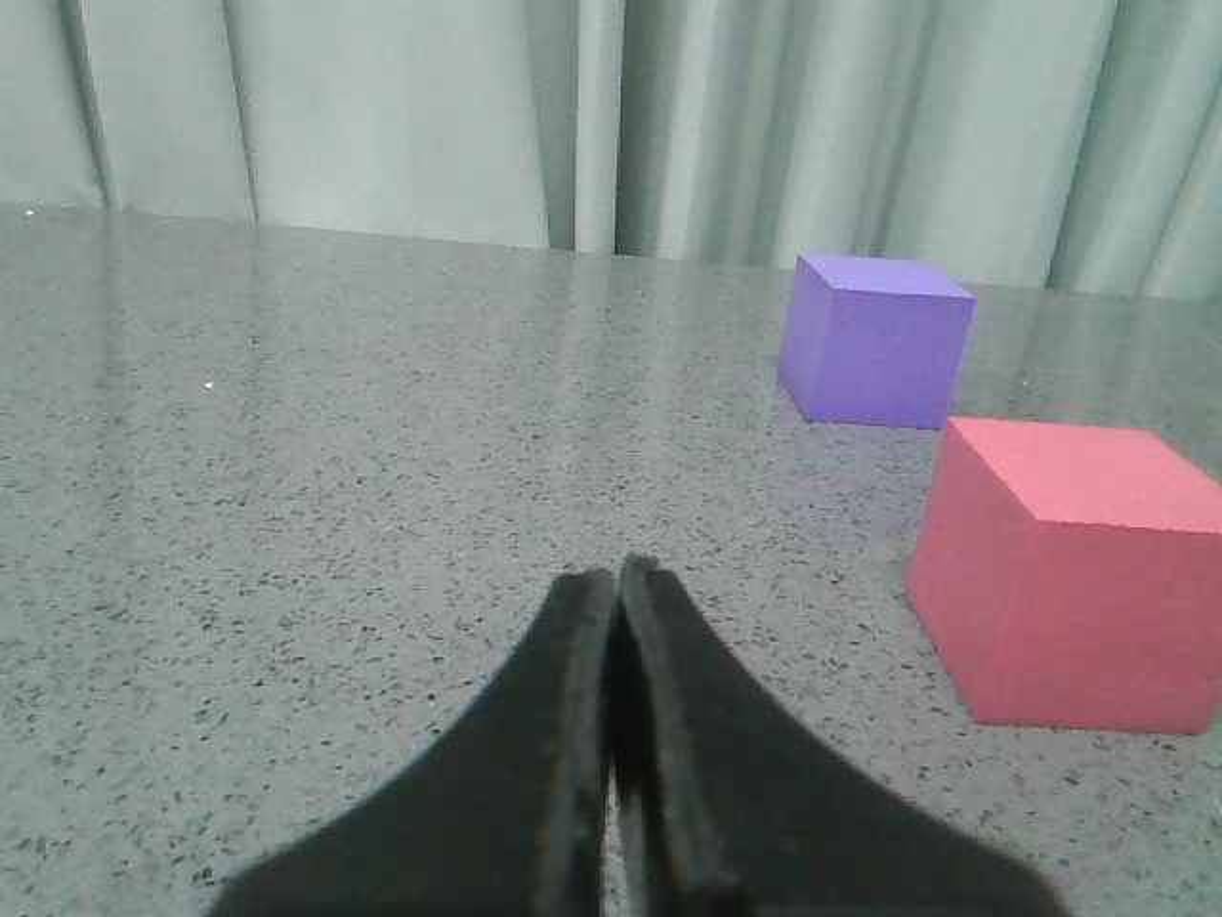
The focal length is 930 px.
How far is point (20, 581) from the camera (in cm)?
25.4
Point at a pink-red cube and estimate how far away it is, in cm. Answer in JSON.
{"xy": [1070, 568], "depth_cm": 21.8}
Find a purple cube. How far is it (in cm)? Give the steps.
Location: (875, 341)
Edges: (785, 334), (962, 349)
Apparent size = √((962 - 785)² + (349 - 334)²) = 178 px
Real size ≈ 7.9 cm
Depth = focal length · real size / apparent size = 930 · 7.9 / 178 = 41.3 cm
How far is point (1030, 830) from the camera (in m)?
0.21
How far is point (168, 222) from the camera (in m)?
0.61
